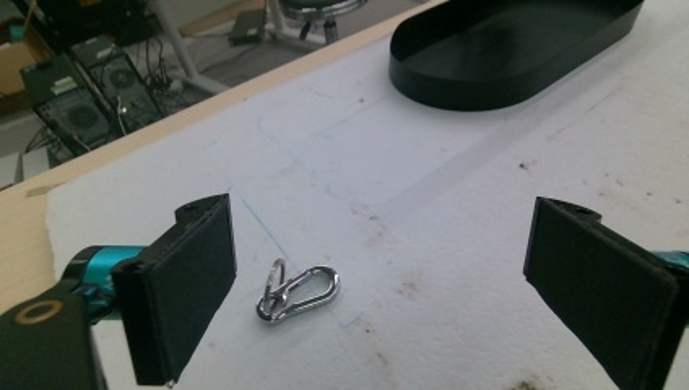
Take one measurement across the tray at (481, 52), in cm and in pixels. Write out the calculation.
Actual size ≈ 18.8 cm
Edges: (390, 55), (593, 55)
Apparent size = 593 - 390 = 203 px
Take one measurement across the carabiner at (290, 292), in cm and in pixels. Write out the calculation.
Actual size ≈ 3.8 cm
Edges: (266, 289), (332, 299)
Apparent size = √((332 - 266)² + (299 - 289)²) = 67 px
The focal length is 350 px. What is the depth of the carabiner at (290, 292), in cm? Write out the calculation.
Distance from the camera = focal length · actual size / apparent size = 350 · 3.8 / 67 = 19.9 cm
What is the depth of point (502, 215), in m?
0.222
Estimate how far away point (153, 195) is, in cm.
27.6
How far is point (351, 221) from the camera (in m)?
0.234
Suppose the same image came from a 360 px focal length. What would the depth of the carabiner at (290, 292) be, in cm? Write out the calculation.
Distance from the camera = focal length · actual size / apparent size = 360 · 3.8 / 67 = 20.4 cm
